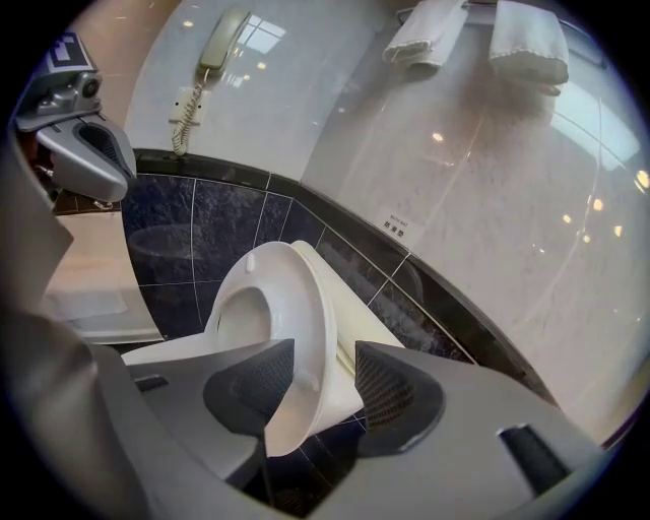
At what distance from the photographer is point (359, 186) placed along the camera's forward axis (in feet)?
1.131

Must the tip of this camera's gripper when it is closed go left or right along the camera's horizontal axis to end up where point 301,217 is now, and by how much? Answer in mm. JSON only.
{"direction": "left", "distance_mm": 79}

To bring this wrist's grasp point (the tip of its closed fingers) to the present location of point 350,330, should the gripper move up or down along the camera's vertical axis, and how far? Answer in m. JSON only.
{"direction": "down", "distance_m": 0.068}

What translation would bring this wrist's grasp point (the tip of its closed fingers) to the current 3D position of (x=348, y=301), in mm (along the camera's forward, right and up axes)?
(208, 56, -23)

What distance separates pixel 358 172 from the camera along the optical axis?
1.125 ft

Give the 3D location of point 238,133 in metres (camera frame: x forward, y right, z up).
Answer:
(0.317, -0.244, 0.369)

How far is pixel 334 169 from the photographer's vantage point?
39.9cm

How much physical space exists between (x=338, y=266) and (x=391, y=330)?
7.92 inches

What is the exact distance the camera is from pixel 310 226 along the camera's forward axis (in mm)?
487

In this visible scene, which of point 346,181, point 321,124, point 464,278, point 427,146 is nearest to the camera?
point 464,278

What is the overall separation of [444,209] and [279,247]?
0.921 feet

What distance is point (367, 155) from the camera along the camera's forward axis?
32.0 centimetres

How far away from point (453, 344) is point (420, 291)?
11.5 cm

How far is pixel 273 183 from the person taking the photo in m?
0.475

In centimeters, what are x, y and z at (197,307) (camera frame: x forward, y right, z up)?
(58.8, -60.3, -19.9)

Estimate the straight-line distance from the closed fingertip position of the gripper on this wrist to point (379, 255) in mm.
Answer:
251

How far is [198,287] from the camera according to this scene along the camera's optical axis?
0.540 meters

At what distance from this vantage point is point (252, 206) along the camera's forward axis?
489 millimetres

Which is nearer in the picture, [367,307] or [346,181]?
[367,307]

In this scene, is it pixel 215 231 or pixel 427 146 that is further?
pixel 215 231

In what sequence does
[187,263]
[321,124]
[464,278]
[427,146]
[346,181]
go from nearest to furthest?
1. [464,278]
2. [427,146]
3. [346,181]
4. [321,124]
5. [187,263]

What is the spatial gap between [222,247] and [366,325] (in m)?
0.550

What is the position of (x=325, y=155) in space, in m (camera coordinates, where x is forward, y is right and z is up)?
(0.423, 0.000, 0.343)

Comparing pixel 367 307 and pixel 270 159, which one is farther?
pixel 270 159

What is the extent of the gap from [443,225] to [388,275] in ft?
0.461

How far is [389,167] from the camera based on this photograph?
283 mm

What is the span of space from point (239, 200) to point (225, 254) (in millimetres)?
219
